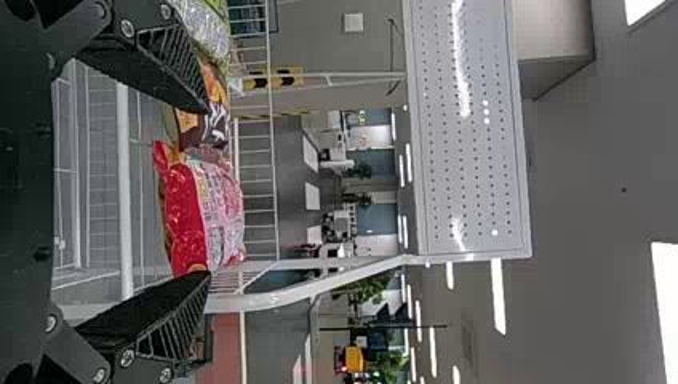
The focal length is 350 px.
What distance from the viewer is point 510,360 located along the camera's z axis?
3.790 metres

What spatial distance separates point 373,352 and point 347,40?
8.122 meters

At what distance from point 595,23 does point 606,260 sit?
4.883 feet

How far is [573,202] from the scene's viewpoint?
8.155 feet

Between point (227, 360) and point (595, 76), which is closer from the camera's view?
point (595, 76)

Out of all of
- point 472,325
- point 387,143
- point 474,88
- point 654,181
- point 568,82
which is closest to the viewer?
point 474,88

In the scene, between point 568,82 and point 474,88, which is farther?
point 568,82

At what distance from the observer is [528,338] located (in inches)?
132.29

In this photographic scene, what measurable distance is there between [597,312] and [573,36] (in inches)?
71.31

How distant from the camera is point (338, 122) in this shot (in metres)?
7.879

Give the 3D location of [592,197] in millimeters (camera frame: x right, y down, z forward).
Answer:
(1646, 47, 2283)

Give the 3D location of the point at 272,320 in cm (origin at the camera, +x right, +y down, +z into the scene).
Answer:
(-95.4, 173.7, 461.6)

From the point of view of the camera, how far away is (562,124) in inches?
101.21

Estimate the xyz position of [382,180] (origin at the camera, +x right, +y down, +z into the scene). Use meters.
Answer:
(1.057, -0.287, 9.500)

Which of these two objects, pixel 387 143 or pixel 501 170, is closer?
pixel 501 170

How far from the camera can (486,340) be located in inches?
177.18

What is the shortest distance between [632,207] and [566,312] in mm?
1119

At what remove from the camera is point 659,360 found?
5.952ft

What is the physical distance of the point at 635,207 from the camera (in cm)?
191.5

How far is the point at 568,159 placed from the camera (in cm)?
250.9

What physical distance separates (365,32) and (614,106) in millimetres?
1578

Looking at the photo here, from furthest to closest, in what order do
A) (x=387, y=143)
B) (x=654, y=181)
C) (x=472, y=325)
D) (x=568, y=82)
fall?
(x=387, y=143) → (x=472, y=325) → (x=568, y=82) → (x=654, y=181)

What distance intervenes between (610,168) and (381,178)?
292.77 inches
